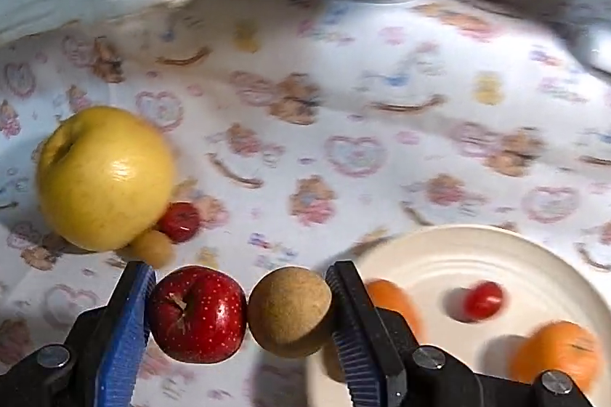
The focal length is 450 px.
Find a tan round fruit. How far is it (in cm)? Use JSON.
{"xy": [290, 303], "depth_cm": 10.0}
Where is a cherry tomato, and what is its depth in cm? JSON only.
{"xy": [484, 300], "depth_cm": 21.2}
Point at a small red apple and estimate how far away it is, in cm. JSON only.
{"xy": [197, 303], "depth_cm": 10.2}
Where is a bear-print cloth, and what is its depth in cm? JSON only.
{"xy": [319, 126], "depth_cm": 25.9}
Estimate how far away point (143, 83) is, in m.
0.290
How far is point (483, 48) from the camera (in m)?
0.194
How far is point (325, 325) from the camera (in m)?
0.100
